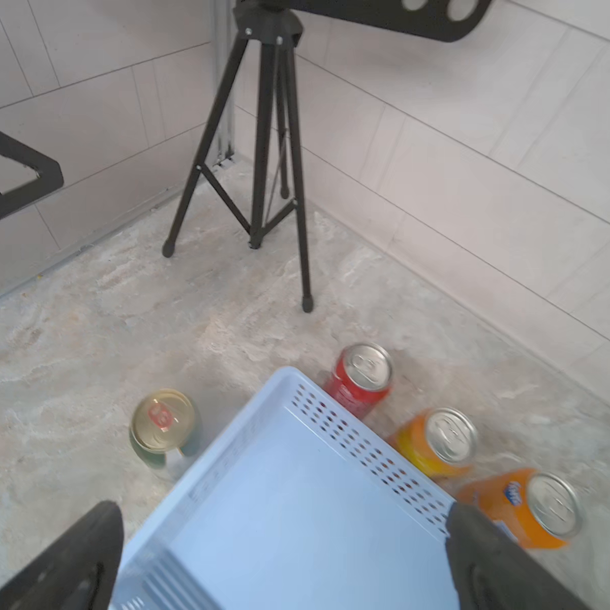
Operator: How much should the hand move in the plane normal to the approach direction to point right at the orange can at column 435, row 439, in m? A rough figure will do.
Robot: Right by 0.15 meters, down by 0.15 meters.
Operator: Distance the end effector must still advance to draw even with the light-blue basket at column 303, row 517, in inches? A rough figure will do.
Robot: 8 inches.
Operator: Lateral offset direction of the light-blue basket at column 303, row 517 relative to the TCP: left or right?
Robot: Right.
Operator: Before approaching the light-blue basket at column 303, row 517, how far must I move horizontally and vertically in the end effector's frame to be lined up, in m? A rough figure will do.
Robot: Right by 0.02 meters, down by 0.26 meters.
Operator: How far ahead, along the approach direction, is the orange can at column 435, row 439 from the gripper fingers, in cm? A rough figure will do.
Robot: 19 centimeters.
